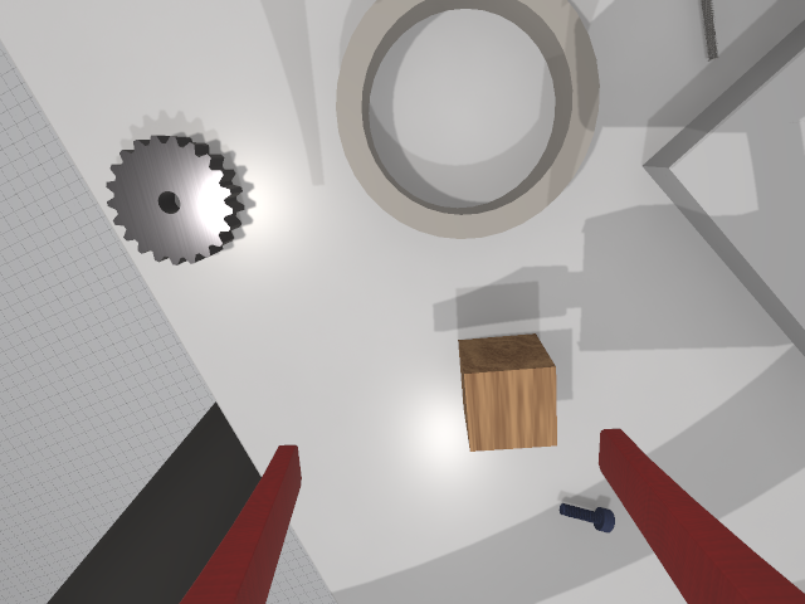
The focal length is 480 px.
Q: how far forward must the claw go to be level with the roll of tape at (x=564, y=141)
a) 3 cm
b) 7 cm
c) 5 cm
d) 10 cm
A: b
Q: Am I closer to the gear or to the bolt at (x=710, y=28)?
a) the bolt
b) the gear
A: b
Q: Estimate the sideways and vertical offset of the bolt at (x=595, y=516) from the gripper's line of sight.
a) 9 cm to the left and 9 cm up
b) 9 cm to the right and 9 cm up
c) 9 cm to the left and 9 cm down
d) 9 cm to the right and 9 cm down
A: d
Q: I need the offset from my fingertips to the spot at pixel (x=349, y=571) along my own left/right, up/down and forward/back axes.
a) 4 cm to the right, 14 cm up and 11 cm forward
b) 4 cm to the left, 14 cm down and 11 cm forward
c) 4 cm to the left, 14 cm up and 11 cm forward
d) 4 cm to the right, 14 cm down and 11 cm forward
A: b
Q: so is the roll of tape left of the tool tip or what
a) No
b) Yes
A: a
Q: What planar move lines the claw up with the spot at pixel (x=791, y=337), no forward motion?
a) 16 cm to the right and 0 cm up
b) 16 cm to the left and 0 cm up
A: a
